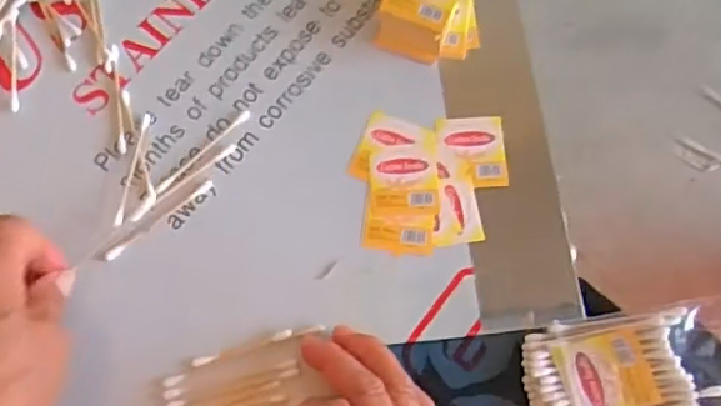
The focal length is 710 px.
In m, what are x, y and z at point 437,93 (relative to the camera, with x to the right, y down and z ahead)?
(0.047, -0.066, 0.428)

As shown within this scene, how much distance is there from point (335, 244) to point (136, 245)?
0.111 metres

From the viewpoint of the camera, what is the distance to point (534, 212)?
1.389 ft

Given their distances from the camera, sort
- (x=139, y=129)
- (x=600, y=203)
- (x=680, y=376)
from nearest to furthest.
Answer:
(x=680, y=376) → (x=139, y=129) → (x=600, y=203)

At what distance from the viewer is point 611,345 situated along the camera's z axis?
0.372 m

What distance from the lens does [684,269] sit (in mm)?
857

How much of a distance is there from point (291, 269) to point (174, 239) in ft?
0.225

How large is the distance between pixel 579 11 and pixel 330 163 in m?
0.649

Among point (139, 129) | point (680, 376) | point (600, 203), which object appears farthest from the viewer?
point (600, 203)

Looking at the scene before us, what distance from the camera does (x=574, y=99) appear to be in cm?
94.6

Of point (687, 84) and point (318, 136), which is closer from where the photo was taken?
point (318, 136)

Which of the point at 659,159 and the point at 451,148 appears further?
the point at 659,159

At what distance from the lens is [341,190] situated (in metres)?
0.409

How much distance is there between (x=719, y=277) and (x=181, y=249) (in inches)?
27.61

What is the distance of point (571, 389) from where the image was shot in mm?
366

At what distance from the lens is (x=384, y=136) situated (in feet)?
1.372

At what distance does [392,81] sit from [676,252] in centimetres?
58.5

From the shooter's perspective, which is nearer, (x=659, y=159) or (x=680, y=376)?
(x=680, y=376)

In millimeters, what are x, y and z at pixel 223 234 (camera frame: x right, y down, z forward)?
(-78, 18, 401)

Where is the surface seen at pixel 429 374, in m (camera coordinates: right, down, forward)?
(0.037, 0.092, 0.385)

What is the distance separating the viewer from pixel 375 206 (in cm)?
40.8

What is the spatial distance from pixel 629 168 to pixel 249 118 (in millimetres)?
638

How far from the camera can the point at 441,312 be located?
0.391 m
